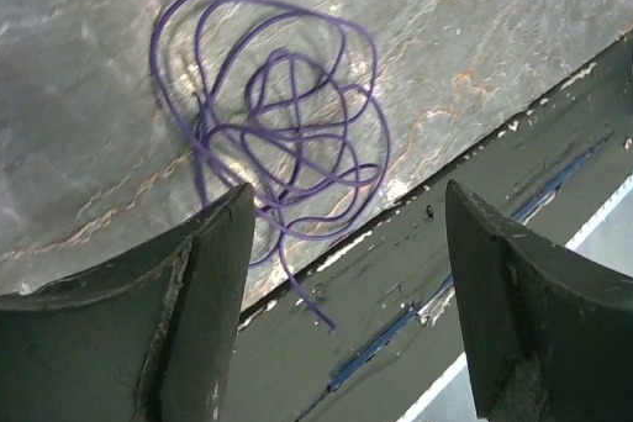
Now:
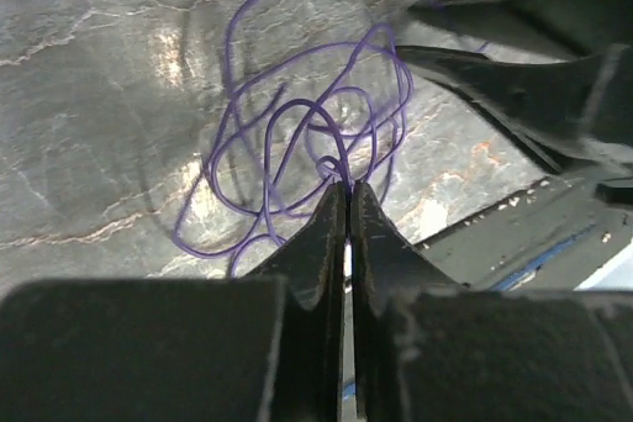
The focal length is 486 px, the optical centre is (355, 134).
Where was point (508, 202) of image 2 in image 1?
[508, 128]
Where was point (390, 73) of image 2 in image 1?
[339, 22]
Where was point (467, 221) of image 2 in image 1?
[465, 155]
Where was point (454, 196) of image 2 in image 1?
[445, 133]
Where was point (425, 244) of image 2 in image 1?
[425, 186]
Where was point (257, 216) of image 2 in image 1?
hidden
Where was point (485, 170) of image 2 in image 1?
[473, 100]
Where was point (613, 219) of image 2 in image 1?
[632, 123]
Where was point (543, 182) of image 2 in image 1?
[542, 100]
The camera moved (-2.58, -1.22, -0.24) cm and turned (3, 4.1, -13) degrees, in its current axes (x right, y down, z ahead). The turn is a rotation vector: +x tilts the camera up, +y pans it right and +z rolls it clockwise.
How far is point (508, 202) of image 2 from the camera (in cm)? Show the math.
Same point in image 1: (508, 128)
Lens distortion: small
Without the rotation = (508, 128) rotated by (-3, -4.1, 13) degrees = (466, 183)
Disparity in x = 466 - 508 = -42 px
Pixels from centre = 466 - 355 = 111 px
Depth = (focal length · move right - pixels from centre · move ahead) / disparity = (486 · (-2.58) - 111 · (-0.24)) / (-42) = (-1253.88 - (-26.64)) / (-42) = -1227.24 / (-42) = 29.2 cm
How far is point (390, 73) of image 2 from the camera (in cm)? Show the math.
Same point in image 1: (339, 22)
Lens distortion: small
Without the rotation = (339, 22) rotated by (-3, -4.1, 13) degrees = (327, 43)
Disparity in x = 327 - 390 = -63 px
Pixels from centre = 327 - 355 = -28 px
Depth = (focal length · move right - pixels from centre · move ahead) / disparity = (486 · (-2.58) - (-28) · (-0.24)) / (-63) = (-1253.88 - 6.72) / (-63) = -1260.6 / (-63) = 20.0 cm
